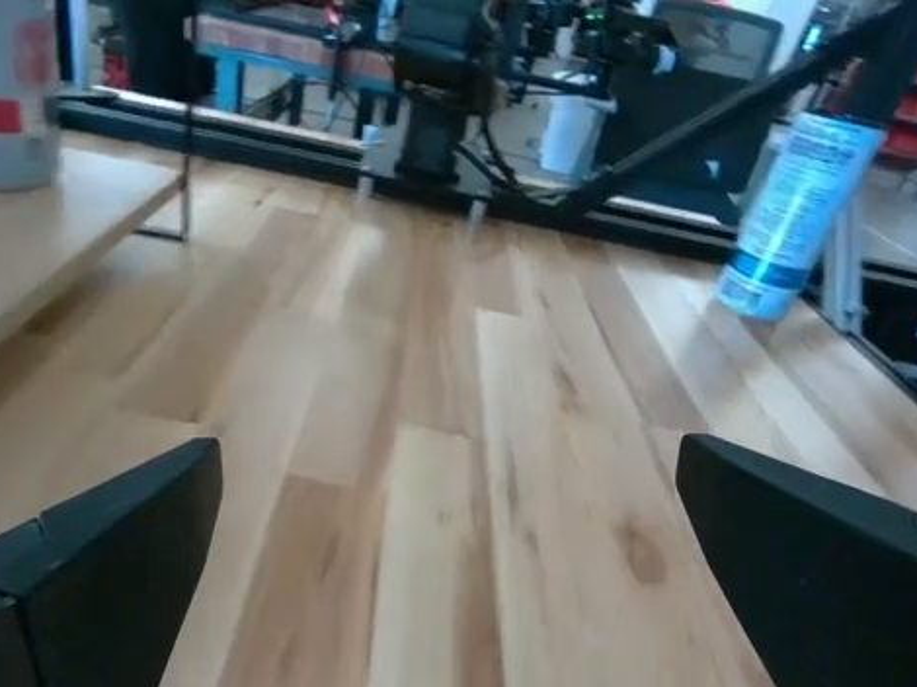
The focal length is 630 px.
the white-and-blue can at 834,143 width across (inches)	2.3
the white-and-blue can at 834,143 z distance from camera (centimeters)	43.8
